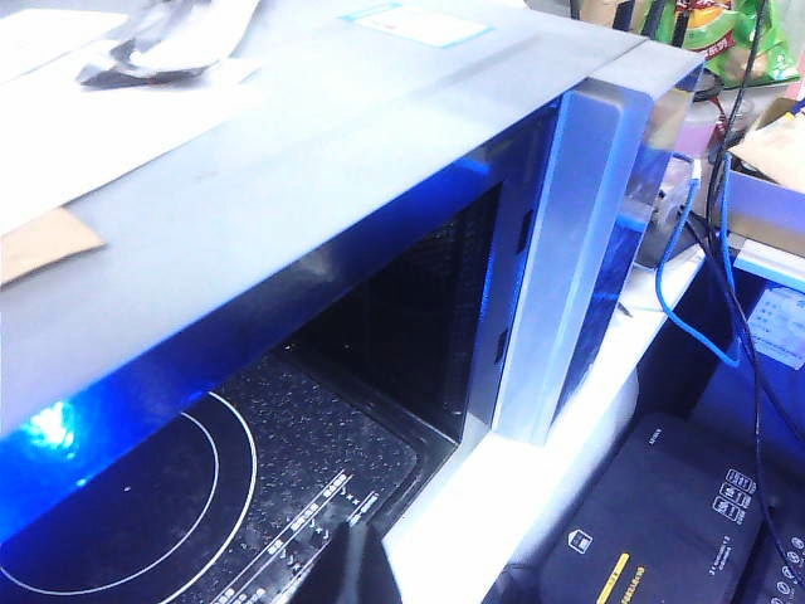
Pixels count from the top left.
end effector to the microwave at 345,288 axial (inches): 3
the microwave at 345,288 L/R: left
